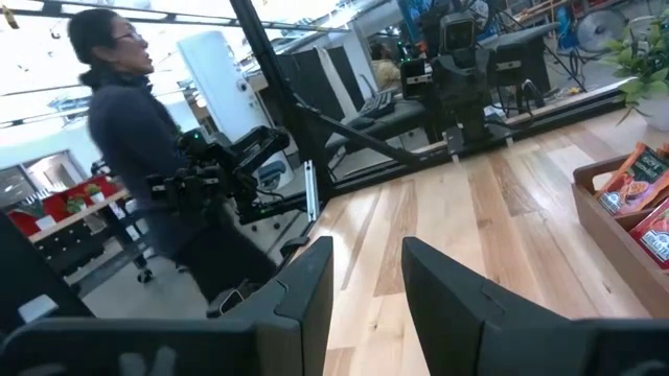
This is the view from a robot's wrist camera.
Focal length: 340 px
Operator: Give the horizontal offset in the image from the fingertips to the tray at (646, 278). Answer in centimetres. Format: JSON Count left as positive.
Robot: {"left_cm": -21.2}
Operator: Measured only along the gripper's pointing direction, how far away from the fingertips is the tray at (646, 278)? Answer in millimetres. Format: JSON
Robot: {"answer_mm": 109}
